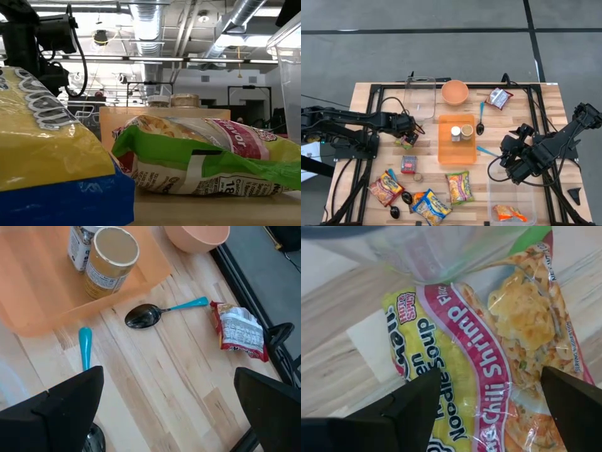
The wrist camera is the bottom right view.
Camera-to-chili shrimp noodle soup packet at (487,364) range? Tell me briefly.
It's roughly 10.5 cm from the lens.
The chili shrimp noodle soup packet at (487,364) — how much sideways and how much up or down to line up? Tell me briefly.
You'd go 0.4 cm left and 0.8 cm up.
